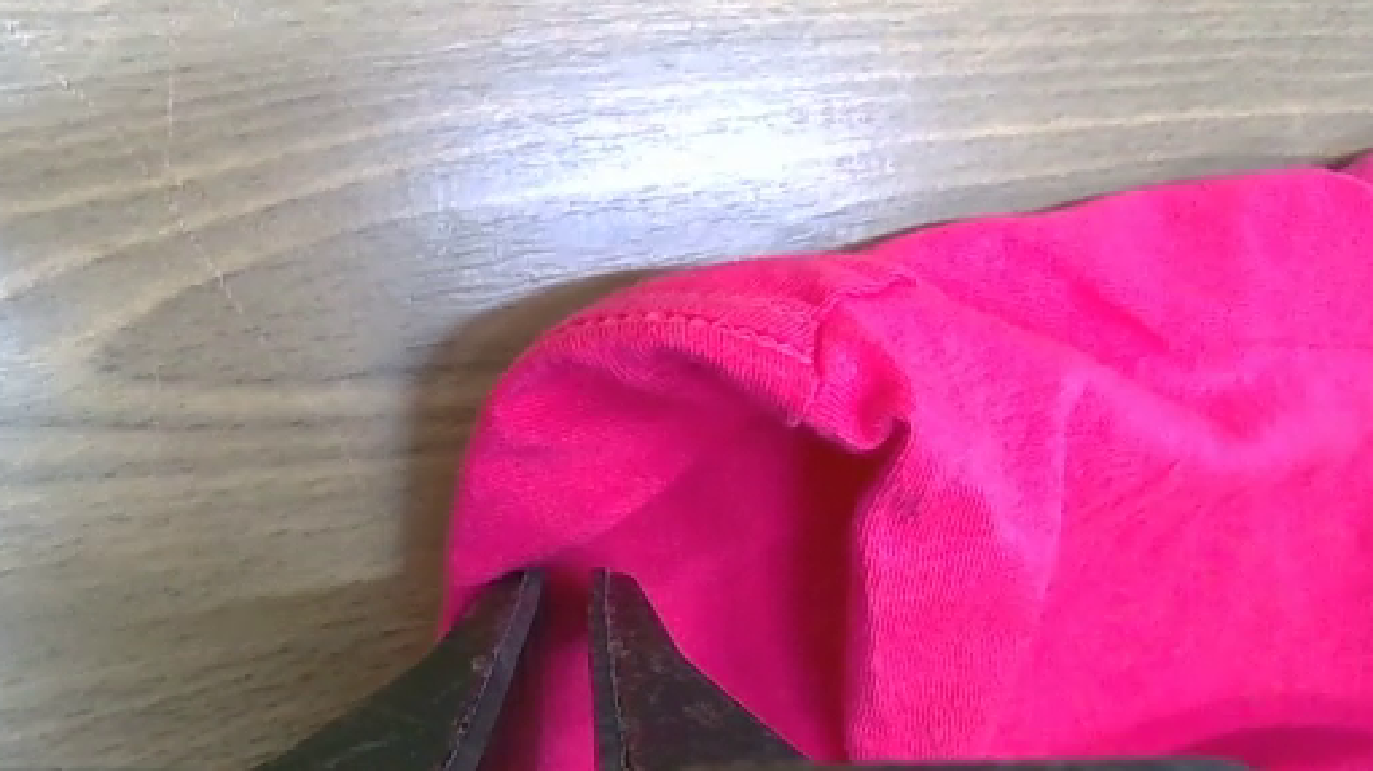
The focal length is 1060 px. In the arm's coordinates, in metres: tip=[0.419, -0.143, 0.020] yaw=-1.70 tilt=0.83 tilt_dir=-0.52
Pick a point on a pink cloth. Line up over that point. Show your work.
Pink cloth: at (1092, 479)
Going straight down, the gripper lands at: (565, 589)
Offset right in the picture: about 0.087 m
Offset up in the picture: about 0.011 m
Picture right, in the arm's axes = (cos(yaw), sin(yaw)) = (cos(-1.70), sin(-1.70)) = (-0.129, -0.992)
Picture up, in the arm's axes = (-sin(yaw), cos(yaw)) = (0.992, -0.129)
Move = offset right * picture right + offset up * picture up = 0.087 * (-0.129, -0.992) + 0.011 * (0.992, -0.129) = (0.000, -0.088) m
Target = tip + move = (0.419, -0.143) + (0.000, -0.088) = (0.419, -0.231) m
Distance to move = sqrt(0.000^2 + (-0.088)^2) = 0.088 m
Lined up before the move (within 0.02 m)? 0.088 >= 0.02, so no
